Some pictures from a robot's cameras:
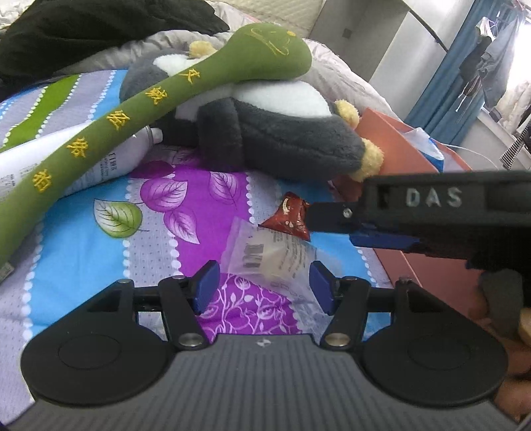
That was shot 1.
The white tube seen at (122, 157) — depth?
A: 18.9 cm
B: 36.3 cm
A
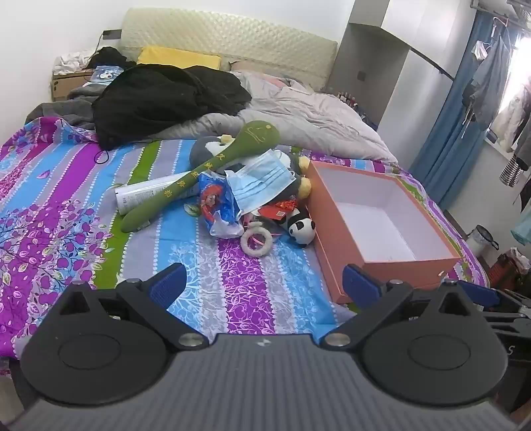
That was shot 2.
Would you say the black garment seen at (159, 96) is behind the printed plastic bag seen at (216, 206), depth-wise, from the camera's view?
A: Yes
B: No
A
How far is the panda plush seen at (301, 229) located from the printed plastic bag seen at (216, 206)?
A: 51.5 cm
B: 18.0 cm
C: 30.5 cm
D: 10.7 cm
B
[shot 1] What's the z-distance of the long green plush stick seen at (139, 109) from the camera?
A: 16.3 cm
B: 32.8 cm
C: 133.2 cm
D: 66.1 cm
A
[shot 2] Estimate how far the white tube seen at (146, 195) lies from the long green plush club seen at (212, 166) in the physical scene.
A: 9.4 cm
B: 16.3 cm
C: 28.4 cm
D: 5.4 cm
B
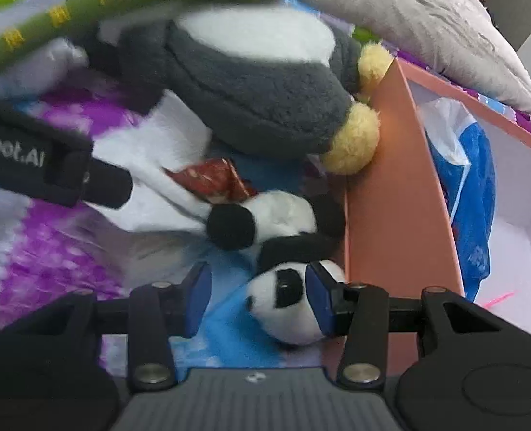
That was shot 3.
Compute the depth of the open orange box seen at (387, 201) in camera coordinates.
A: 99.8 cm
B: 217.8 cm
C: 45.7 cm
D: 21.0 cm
D
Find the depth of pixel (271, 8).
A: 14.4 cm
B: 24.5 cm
B
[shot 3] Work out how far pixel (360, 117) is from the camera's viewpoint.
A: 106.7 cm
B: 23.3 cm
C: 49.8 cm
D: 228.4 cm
B
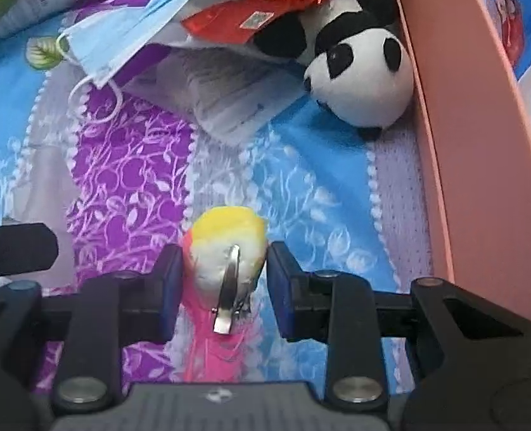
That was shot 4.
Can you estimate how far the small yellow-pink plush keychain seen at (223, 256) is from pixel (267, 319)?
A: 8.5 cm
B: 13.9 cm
A
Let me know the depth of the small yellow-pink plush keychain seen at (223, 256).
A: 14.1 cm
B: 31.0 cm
A
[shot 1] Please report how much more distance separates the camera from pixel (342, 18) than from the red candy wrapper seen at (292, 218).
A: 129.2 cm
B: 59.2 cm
A
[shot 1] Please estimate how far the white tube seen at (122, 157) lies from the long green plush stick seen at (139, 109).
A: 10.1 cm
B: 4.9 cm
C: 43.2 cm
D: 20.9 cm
B
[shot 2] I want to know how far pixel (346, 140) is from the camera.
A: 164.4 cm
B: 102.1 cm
B
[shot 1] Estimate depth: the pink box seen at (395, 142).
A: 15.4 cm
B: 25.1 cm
B
